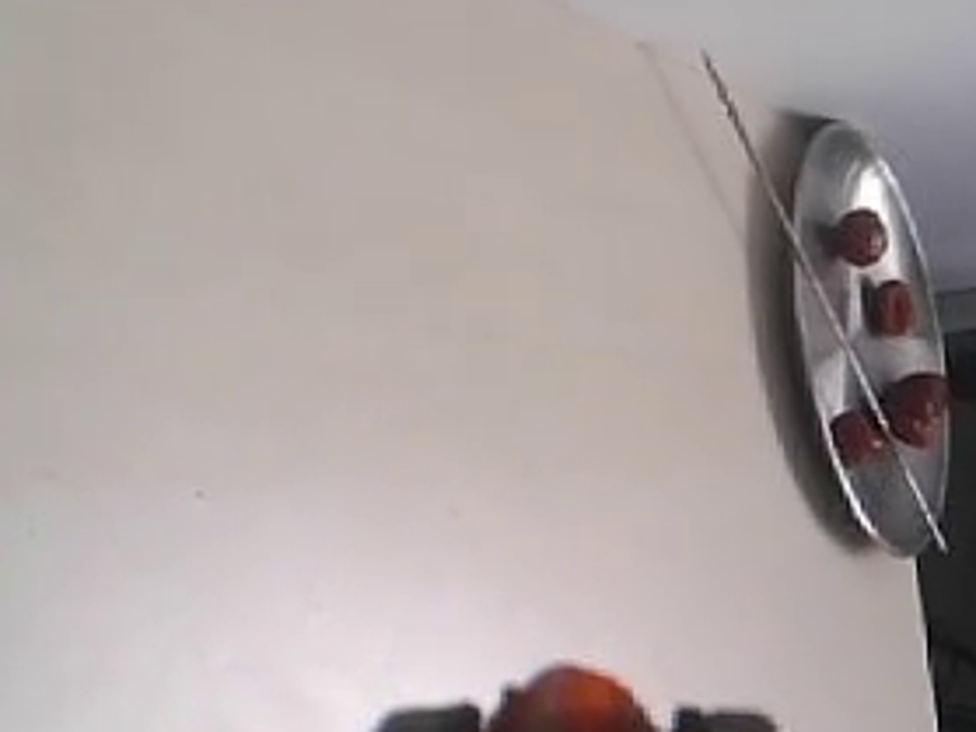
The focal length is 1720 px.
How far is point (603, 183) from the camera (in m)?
0.604
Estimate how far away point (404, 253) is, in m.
0.479
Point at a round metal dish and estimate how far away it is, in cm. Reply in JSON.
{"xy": [844, 176], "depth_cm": 80.8}
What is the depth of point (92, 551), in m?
0.355
